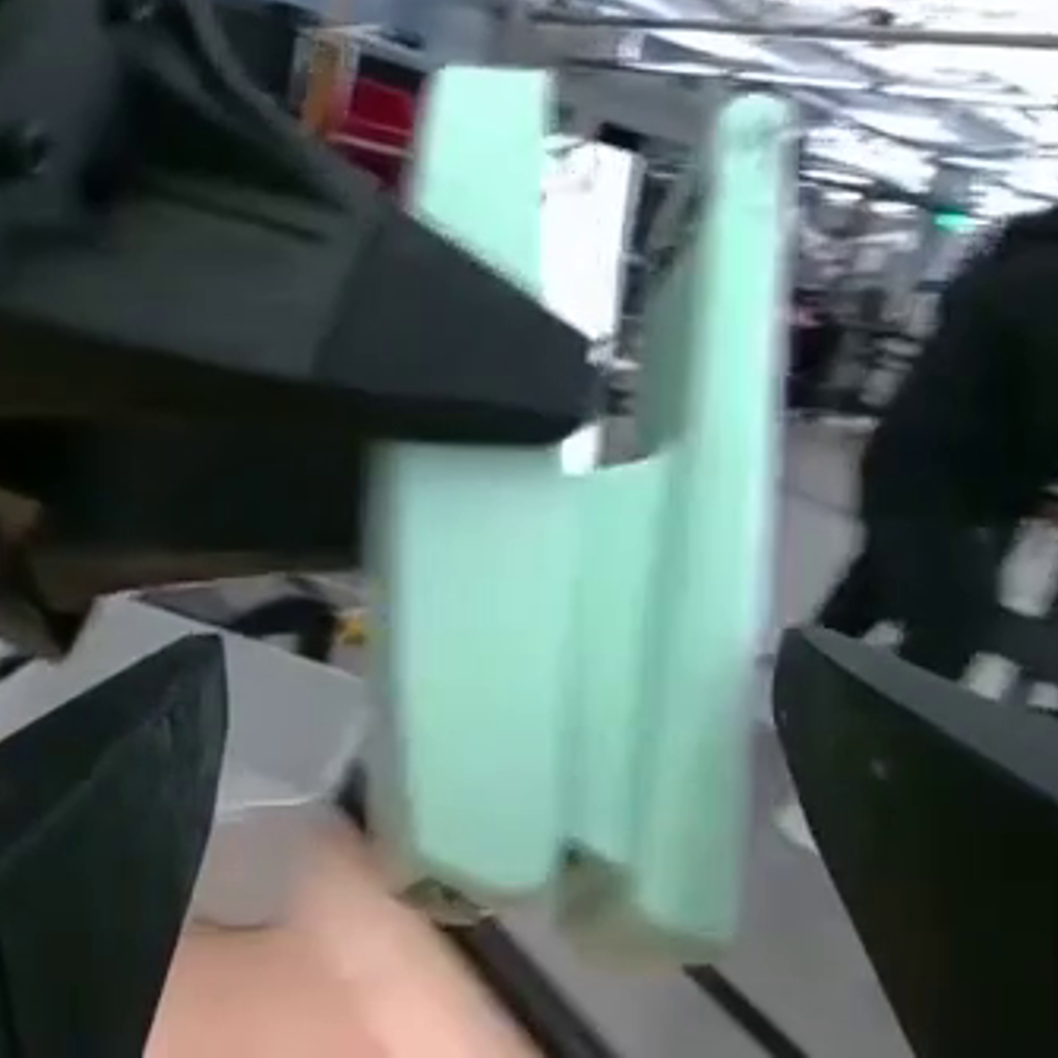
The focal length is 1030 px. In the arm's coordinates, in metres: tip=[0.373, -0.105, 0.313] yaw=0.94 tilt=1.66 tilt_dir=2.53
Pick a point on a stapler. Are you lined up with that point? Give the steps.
Stapler: at (601, 491)
Spot straight below the gripper: (499, 670)
Error right in the image ≈ 0.010 m
Error up in the image ≈ 0.016 m
Image right, in the arm's axes = (cos(yaw), sin(yaw)) = (cos(0.94), sin(0.94)) = (0.590, 0.808)
Image up, in the arm's axes = (-sin(yaw), cos(yaw)) = (-0.808, 0.590)
Move = error right × image right + error up × image up = 0.010 × (0.590, 0.808) + 0.016 × (-0.808, 0.590) = (-0.007, 0.018) m
New position = tip + move = (0.373, -0.105) + (-0.007, 0.018) = (0.366, -0.087) m
Length of the move = √((-0.007)² + 0.018²) = 0.019 m
Lined up (within 0.02 m)? 0.019 < 0.02, so yes
